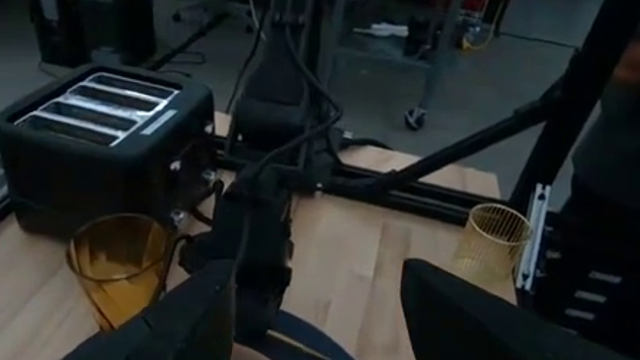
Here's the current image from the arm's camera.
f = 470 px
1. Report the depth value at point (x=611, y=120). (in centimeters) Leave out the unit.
74.2
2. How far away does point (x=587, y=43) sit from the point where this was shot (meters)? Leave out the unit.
0.605
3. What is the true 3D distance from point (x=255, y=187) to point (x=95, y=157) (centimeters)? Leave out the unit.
24.8
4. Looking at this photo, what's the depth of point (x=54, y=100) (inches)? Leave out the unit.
24.2
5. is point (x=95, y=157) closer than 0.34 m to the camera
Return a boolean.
false
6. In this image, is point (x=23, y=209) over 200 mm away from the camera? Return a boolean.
true
